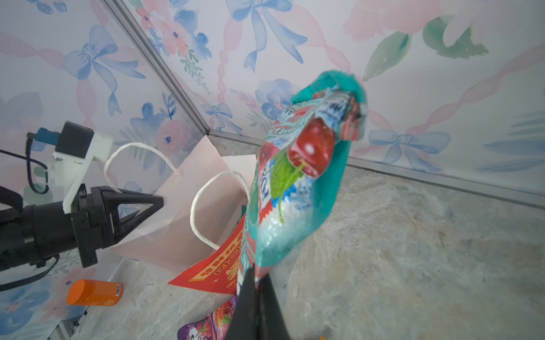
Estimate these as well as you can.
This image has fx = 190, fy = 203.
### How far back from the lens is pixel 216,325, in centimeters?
38.6 cm, roughly.

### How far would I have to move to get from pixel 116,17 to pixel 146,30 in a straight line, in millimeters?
Estimated: 70 mm.

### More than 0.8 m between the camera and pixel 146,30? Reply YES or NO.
NO

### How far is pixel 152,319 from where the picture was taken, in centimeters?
That's 47.6 cm.

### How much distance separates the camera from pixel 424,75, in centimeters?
The depth is 31.9 cm.

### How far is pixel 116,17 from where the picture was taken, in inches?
Around 20.1 in.

